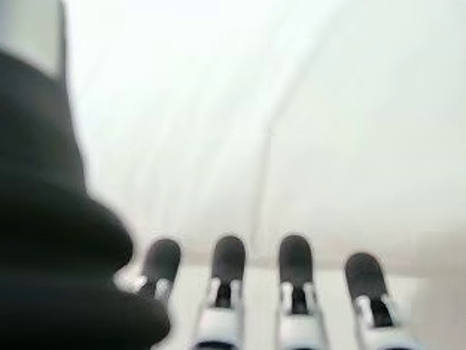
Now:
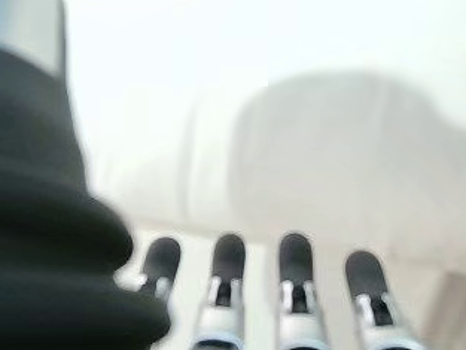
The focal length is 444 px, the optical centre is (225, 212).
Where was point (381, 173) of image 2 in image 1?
[447, 203]
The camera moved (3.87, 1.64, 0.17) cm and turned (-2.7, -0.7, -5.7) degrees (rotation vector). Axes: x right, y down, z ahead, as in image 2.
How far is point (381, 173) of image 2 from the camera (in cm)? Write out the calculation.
In image 1: (447, 203)
Lens distortion: small
Without the rotation = (447, 203) rotated by (2.7, 0.7, 5.7) degrees = (455, 204)
Disparity in x = 455 - 381 = 74 px
Pixels from centre = 455 - 225 = 230 px
Depth = (focal length · move right - pixels from centre · move ahead) / disparity = (444 · 3.87 - 230 · 0.17) / 74 = (1718.28 - 39.1) / 74 = 1679.18 / 74 = 22.7 cm
